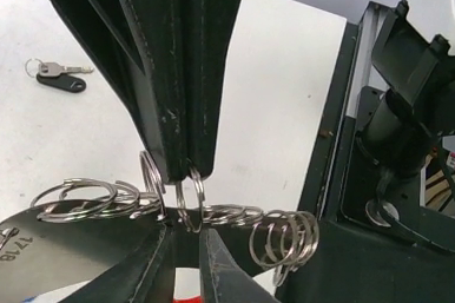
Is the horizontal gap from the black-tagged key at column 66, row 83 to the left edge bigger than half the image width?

No.

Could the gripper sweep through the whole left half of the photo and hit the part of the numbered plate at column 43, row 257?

Yes.

